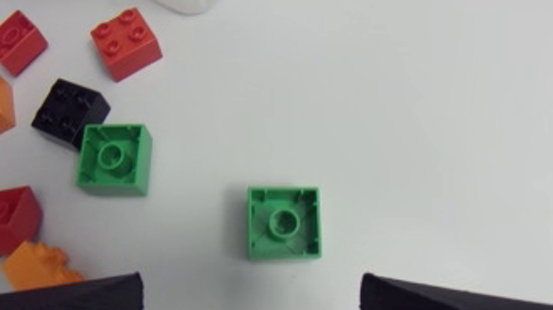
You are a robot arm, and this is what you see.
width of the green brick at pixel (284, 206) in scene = 3.2cm
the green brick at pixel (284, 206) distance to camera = 16.9cm
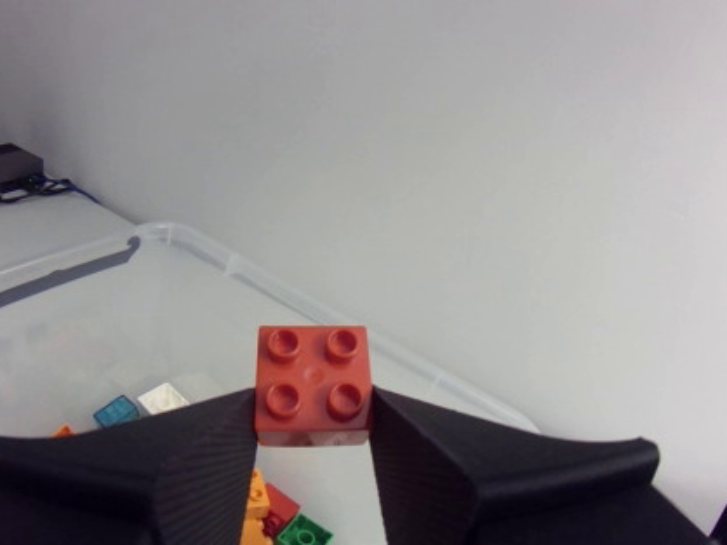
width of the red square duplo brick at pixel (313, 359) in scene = 3.0cm
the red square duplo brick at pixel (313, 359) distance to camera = 10.3cm
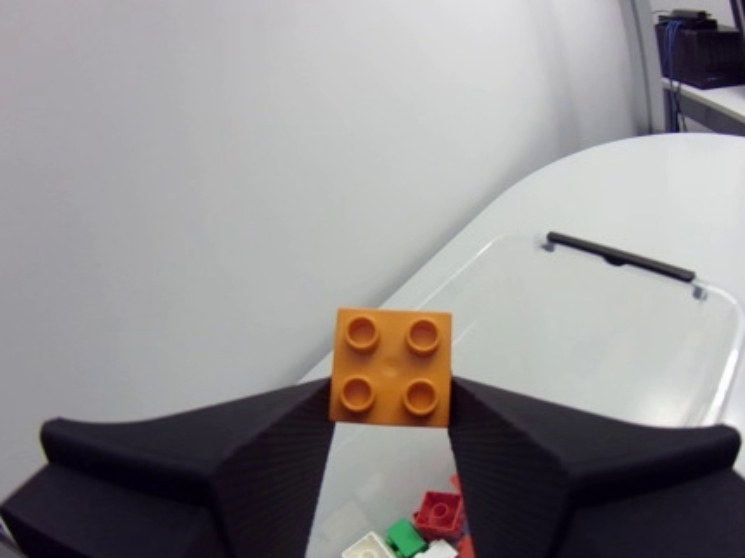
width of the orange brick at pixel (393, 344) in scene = 3.0cm
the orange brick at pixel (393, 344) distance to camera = 10.0cm
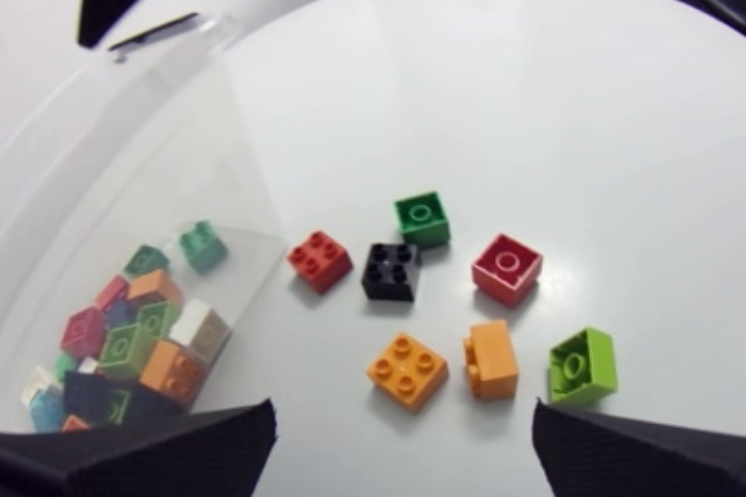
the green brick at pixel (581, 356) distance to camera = 20.3cm
